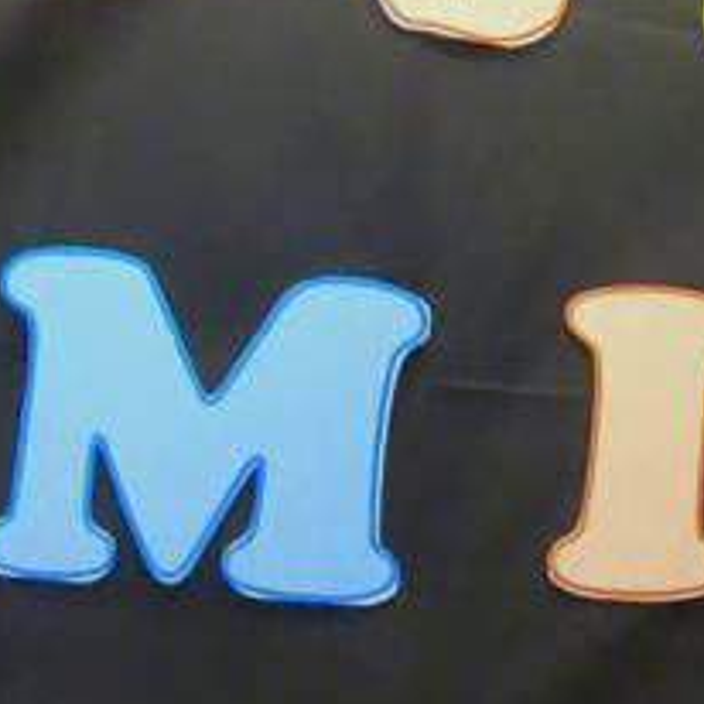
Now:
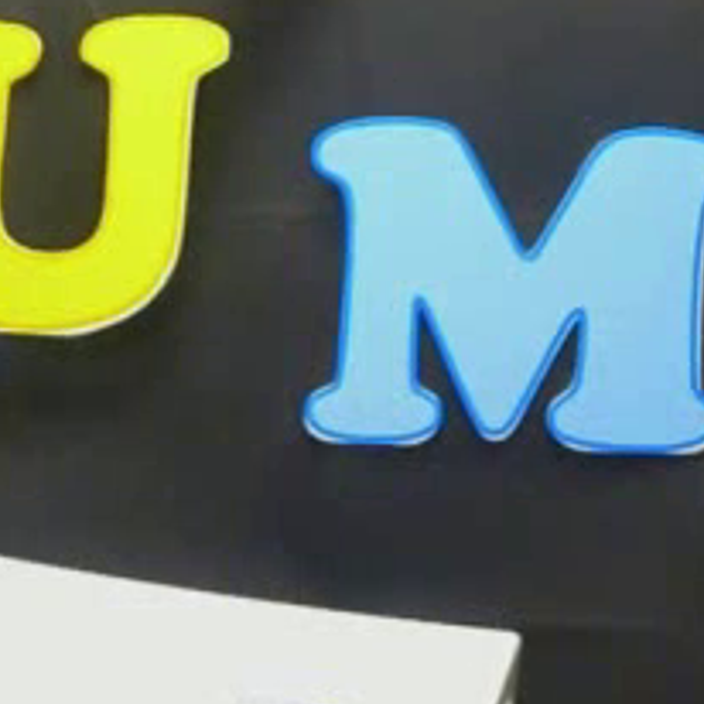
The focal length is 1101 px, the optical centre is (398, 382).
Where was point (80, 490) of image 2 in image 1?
out of view
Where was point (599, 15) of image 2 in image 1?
[306, 155]
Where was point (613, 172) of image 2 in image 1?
[303, 319]
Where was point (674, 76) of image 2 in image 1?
[376, 223]
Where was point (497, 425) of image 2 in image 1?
[170, 568]
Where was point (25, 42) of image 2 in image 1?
out of view
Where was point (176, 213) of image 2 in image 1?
out of view
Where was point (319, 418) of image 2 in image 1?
out of view
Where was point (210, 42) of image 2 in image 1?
out of view
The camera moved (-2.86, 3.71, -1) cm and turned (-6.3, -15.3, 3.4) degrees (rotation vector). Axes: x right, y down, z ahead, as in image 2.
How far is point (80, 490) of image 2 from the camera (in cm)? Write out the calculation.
In image 1: out of view, so can't triangulate
Depth by eye: about 99.7 cm
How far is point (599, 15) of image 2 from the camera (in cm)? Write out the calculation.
In image 1: (306, 155)
Lens distortion: too large to triangulate
Depth by eye: about 90.1 cm
